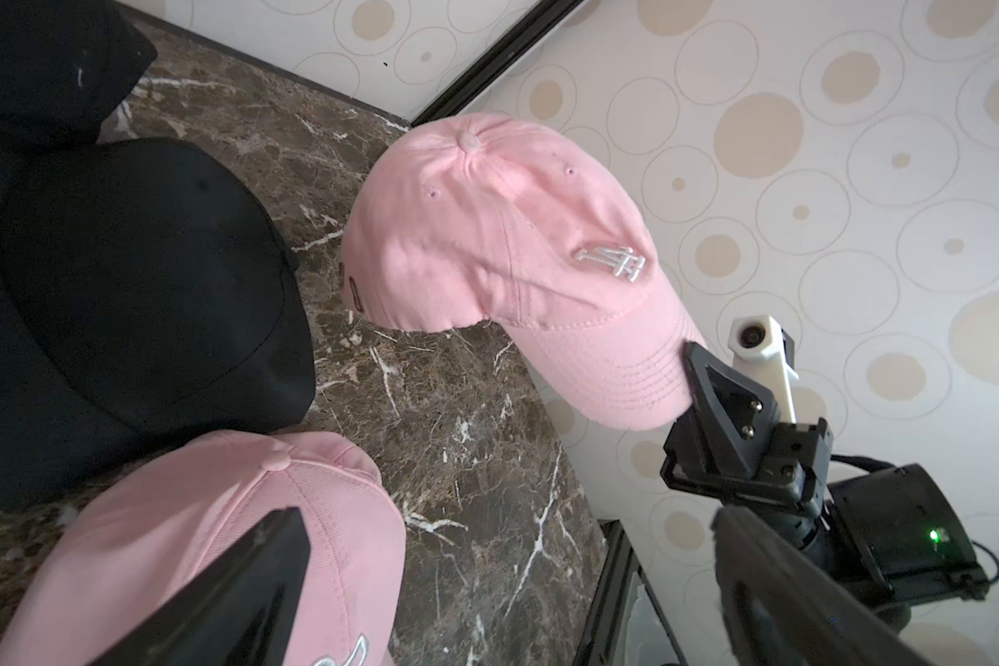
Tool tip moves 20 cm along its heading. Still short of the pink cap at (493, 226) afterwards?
No.
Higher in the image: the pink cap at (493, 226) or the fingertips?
The pink cap at (493, 226).
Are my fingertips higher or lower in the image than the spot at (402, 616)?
Higher.
